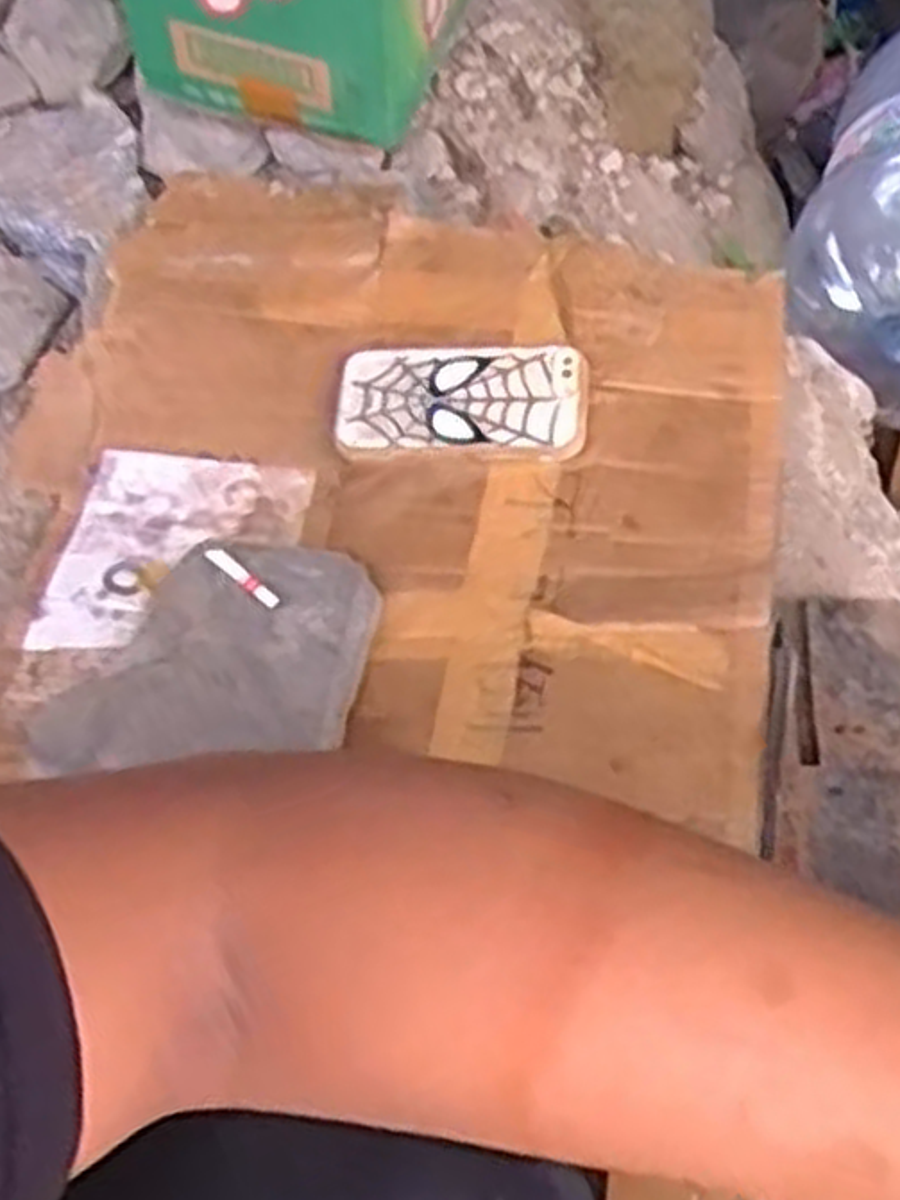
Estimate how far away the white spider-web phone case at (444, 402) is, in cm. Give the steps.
Edge pixels: (336, 402), (587, 402)
True size: about 16.3 cm
Size in pixels = 587 - 336 = 251 px
Focal length: about 1310 px
Distance from the camera = focal length * true size / size in pixels = 1310 * 16.3 / 251 = 85.1 cm
